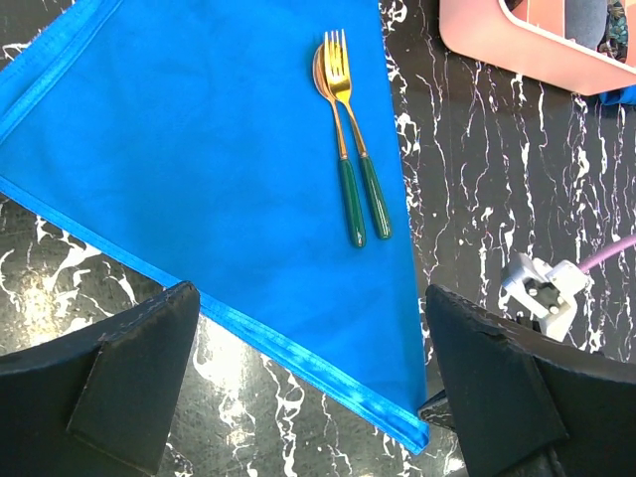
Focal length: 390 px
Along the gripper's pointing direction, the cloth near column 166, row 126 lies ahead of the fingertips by 17 centimeters.
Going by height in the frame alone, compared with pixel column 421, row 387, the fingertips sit higher.
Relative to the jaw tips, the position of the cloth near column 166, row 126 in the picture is higher.
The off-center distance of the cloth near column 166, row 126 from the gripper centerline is 11 centimeters left.
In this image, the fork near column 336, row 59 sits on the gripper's right.
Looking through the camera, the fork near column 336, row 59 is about 34 centimeters away.
